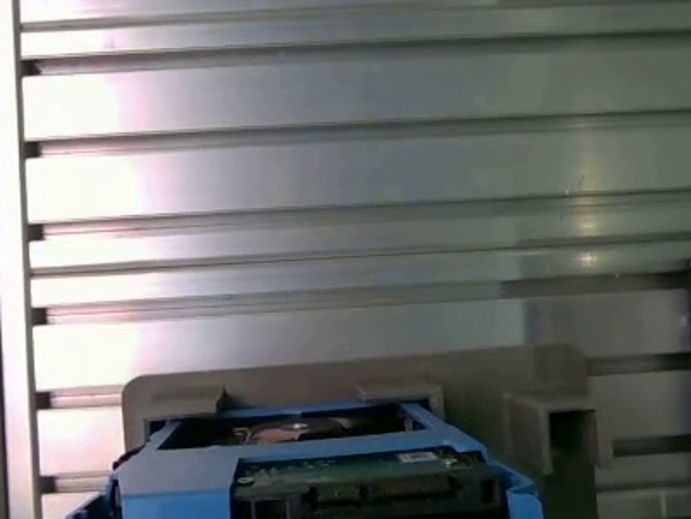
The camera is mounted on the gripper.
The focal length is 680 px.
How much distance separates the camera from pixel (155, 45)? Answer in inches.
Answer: 12.7 in
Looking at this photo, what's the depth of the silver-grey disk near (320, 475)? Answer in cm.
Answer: 18.1 cm
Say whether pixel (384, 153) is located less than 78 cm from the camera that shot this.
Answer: yes
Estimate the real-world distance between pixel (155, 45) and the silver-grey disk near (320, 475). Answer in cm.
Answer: 23.0 cm
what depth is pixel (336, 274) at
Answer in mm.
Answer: 325 mm
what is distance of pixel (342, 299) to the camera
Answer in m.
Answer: 0.325 m
